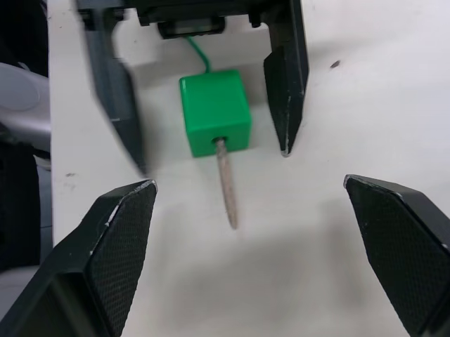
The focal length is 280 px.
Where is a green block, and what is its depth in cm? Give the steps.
Location: (216, 109)
Edge pixels: (184, 118), (248, 107)
Size in the image = √((248 − 184)² + (118 − 107)²) = 65 px
Real size ≈ 2.8 cm
Distance = focal length × real size / size in the image = 280 × 2.8 / 65 = 12.1 cm
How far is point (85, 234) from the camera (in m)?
0.06
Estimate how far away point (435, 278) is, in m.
0.06
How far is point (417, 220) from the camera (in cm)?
6.6
